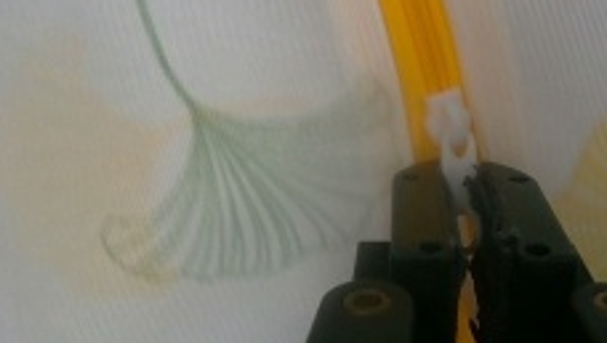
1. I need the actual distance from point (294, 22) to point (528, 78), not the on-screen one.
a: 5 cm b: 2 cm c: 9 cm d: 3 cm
a
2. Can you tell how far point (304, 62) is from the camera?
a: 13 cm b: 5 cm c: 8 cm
a
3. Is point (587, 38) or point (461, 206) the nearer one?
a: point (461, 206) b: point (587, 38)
a
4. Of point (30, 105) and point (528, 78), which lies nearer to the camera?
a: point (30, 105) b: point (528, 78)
b
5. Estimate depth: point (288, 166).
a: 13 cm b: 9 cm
a
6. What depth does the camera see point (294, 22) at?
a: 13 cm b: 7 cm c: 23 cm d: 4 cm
a
